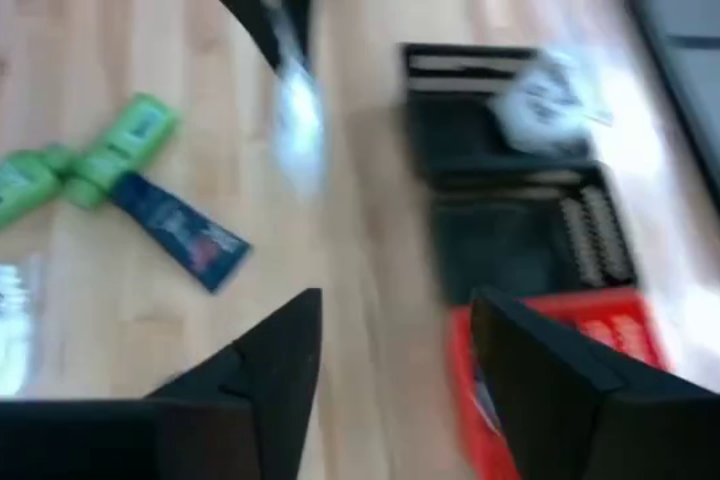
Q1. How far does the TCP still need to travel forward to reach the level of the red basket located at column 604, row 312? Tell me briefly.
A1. 191 mm along the approach axis.

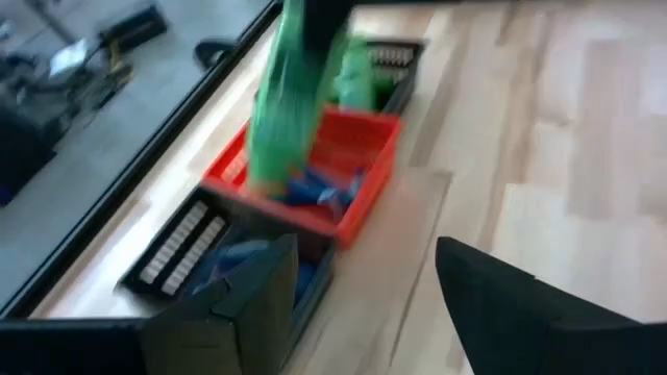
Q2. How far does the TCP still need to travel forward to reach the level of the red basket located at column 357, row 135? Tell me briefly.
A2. 213 mm along the approach axis.

